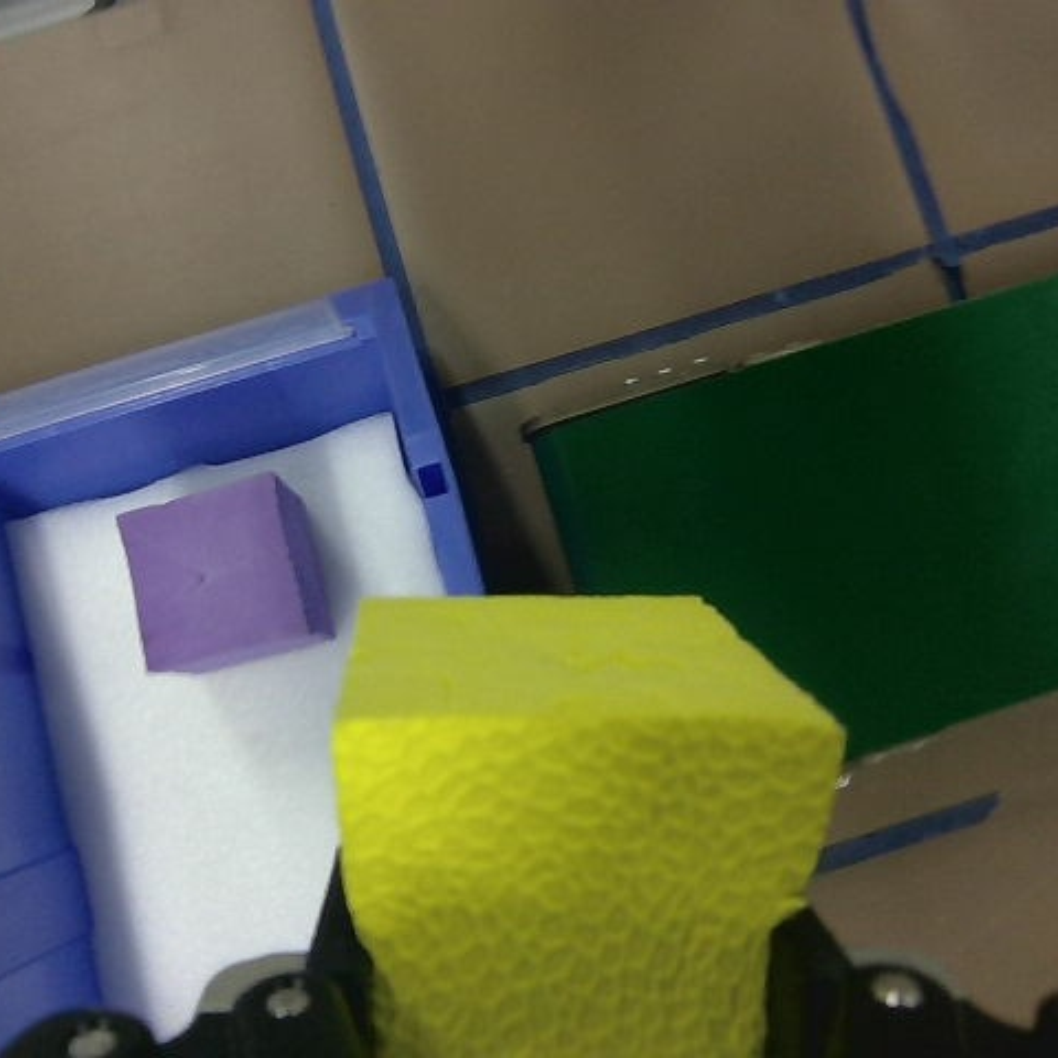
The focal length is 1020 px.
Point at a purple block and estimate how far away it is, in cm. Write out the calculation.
Location: (228, 578)
Edge pixels: (203, 492), (244, 660)
Apparent size = sqrt((244 - 203)^2 + (660 - 492)^2) = 173 px
Real size: about 6.2 cm
Depth = focal length * real size / apparent size = 1020 * 6.2 / 173 = 36.6 cm
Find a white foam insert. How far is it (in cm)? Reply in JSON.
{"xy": [197, 776], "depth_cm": 41.5}
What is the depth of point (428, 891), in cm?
12.0
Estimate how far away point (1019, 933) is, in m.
0.425
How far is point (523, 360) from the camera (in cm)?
46.5
